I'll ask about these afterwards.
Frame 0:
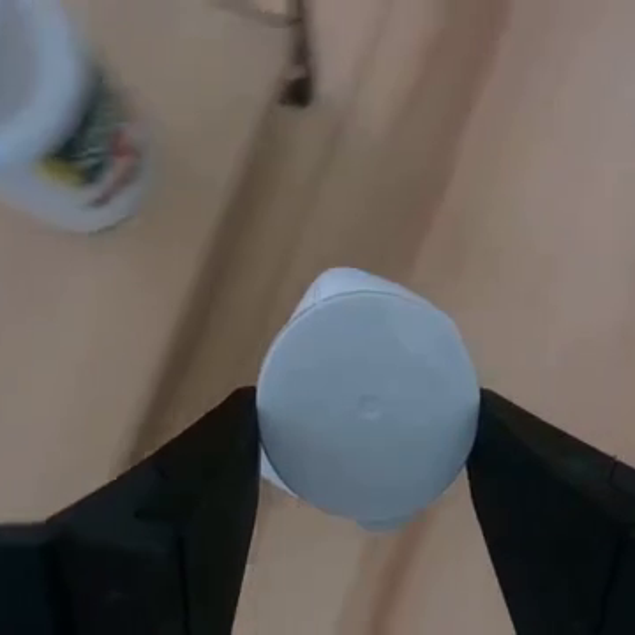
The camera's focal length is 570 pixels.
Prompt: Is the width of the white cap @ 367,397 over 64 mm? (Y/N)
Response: N

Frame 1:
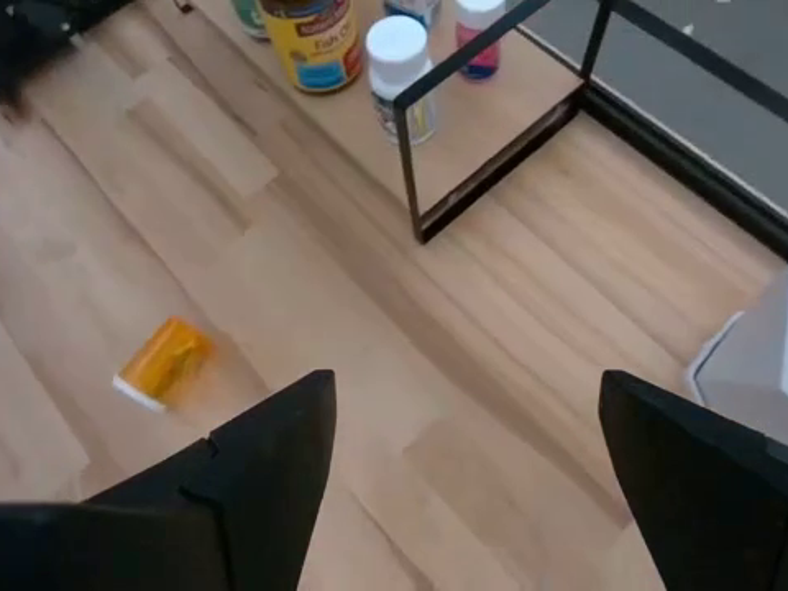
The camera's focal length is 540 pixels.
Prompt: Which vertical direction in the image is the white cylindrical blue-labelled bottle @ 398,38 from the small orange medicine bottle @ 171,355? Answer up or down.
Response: Up

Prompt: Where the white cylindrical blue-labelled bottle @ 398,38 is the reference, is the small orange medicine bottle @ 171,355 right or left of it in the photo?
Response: Left

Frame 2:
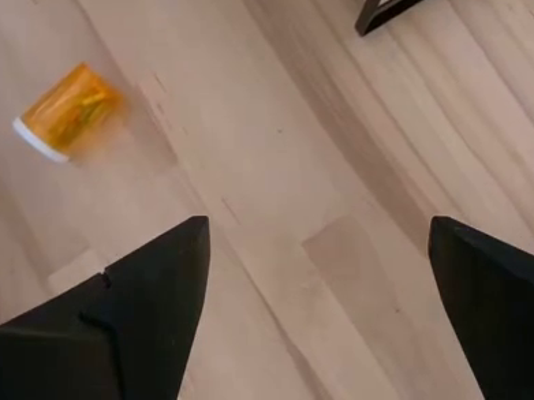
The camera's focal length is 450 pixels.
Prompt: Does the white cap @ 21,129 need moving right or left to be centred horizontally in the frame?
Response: Right

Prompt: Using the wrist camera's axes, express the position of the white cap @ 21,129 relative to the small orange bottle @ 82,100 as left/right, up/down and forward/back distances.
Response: 36 mm to the left; 22 mm down; 17 mm back

